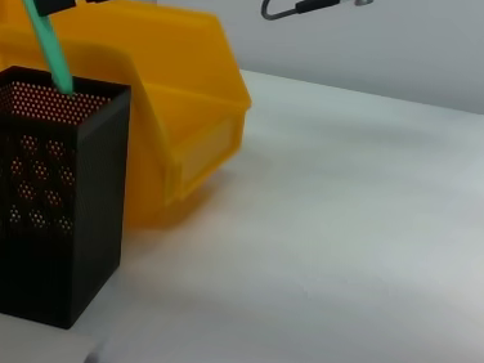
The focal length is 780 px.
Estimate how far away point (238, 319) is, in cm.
41.6
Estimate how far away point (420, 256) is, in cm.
50.2
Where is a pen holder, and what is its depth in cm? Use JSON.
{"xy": [34, 162], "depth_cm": 36.9}
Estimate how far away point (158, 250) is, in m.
0.48
